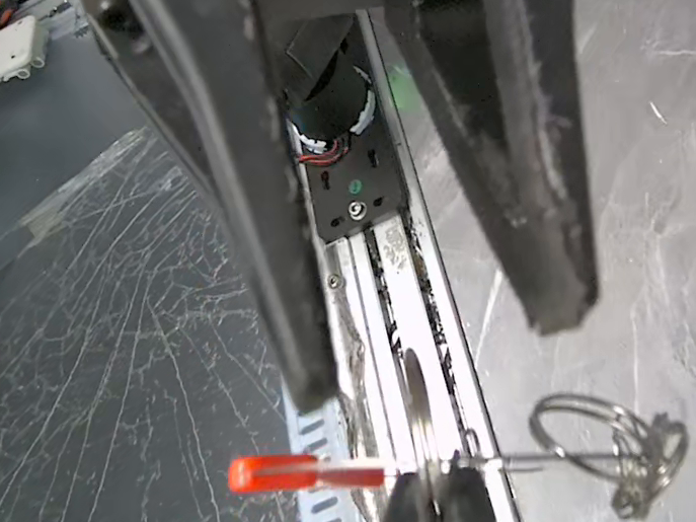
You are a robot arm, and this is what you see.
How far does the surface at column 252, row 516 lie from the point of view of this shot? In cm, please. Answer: Somewhere near 47.3 cm.
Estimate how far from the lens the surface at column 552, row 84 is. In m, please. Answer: Looks like 0.078 m.
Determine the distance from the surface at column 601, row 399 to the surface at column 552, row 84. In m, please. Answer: That's roughly 0.356 m.
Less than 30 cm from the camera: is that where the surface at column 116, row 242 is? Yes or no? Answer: No
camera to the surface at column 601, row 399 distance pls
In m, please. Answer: 0.399 m, roughly.
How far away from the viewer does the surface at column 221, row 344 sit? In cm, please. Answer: Maybe 52.5 cm.
